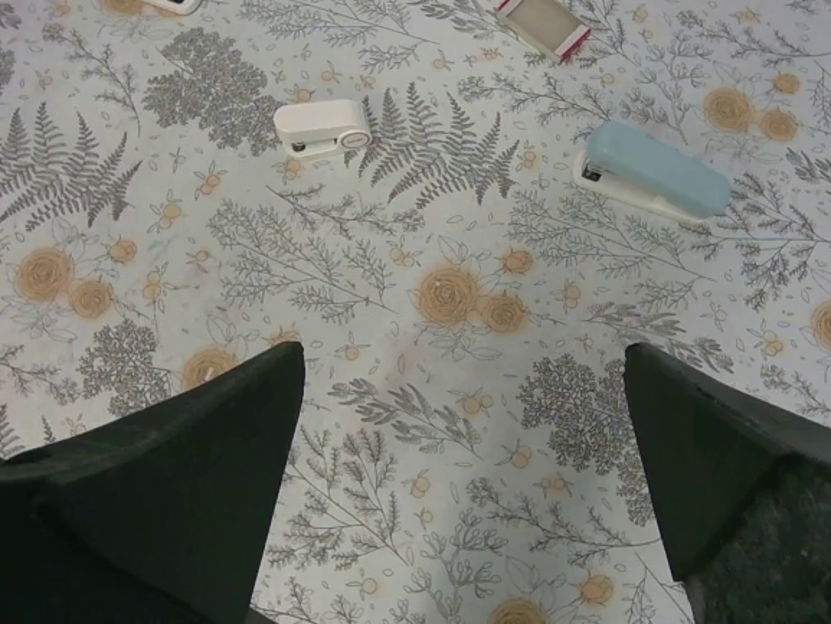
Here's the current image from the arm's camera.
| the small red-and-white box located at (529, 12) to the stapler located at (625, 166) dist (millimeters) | 174 |
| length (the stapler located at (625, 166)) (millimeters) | 106 |
